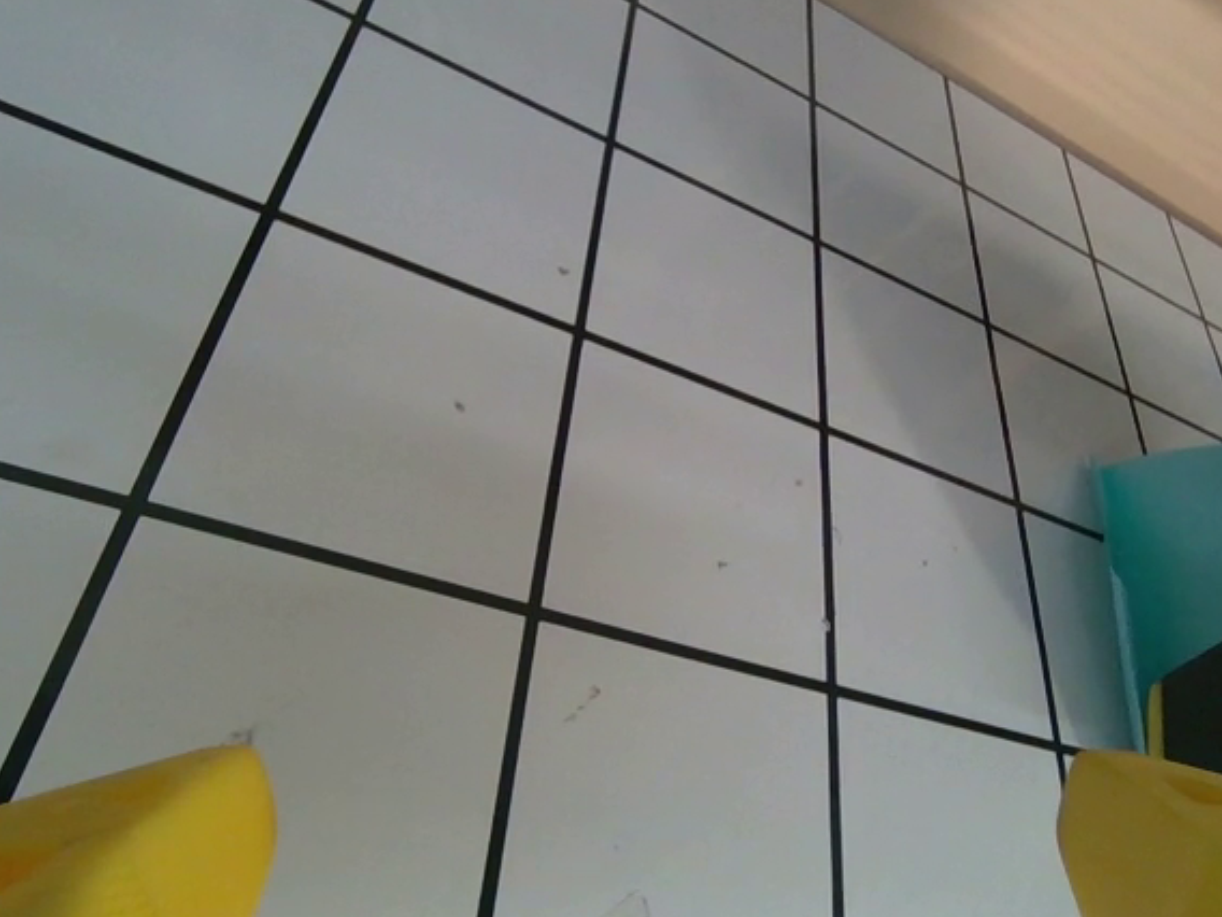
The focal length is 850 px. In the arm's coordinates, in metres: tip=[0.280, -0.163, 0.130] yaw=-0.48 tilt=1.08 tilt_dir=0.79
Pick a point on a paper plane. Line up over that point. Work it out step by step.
Paper plane: at (1180, 554)
Going straight down, the gripper lands at: (392, 888)
Gap right in the image ≈ 0.285 m
Gap up in the image ≈ 0.133 m
Image right, in the arm's axes = (cos(yaw), sin(yaw)) = (cos(-0.48), sin(-0.48)) = (0.887, -0.462)
Image up, in the arm's axes = (-sin(yaw), cos(yaw)) = (0.462, 0.887)
Move = gap right * image right + gap up * image up = 0.285 * (0.887, -0.462) + 0.133 * (0.462, 0.887) = (0.314, -0.014) m
New position = tip + move = (0.280, -0.163) + (0.314, -0.014) = (0.594, -0.177) m
Length of the move = sqrt(0.314^2 + (-0.014)^2) = 0.314 m
Lined up before moving (within 0.02 m)? 0.314 >= 0.02, so no
